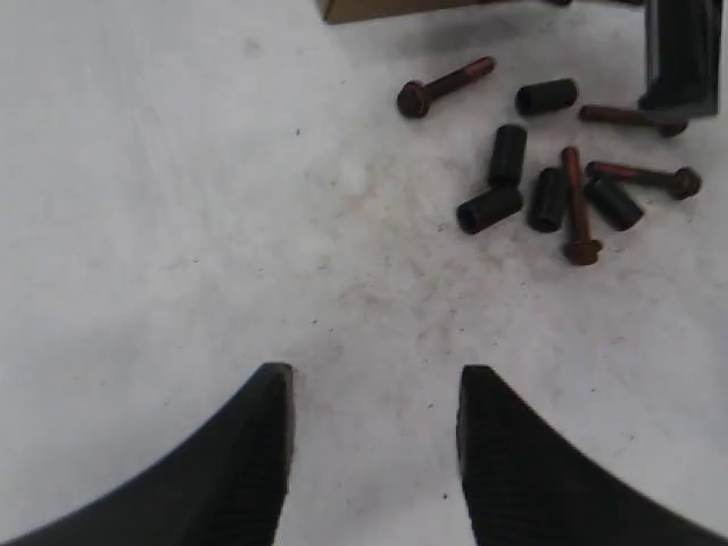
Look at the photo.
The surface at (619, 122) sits 363 millimetres from the camera.
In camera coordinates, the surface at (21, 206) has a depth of 244 millimetres.
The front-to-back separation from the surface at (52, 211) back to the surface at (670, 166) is 125 millimetres.
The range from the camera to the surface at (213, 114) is 286 millimetres.
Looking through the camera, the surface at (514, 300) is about 305 millimetres away.
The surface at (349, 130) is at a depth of 308 millimetres.
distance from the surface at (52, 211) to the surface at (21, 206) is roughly 12 millimetres
